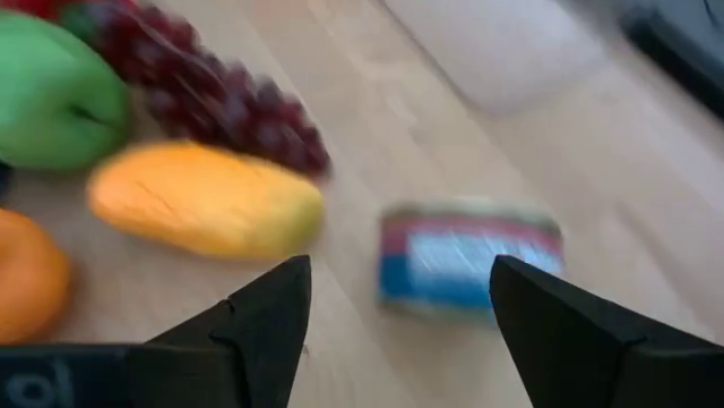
* **the spot at <602, 90> observed depth (mm):** 277
* **the spot at <656, 73> depth estimate (mm):** 284
* **the spot at <562, 61> or the spot at <139, 230> farther away:** spot at <562, 61>
* **the spot at <313, 332> range from camera (mm):** 200
